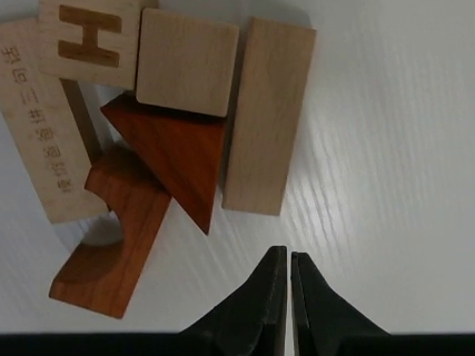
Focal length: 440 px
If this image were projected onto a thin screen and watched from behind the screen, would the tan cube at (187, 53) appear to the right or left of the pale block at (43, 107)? left
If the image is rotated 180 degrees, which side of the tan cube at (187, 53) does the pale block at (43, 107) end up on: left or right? right
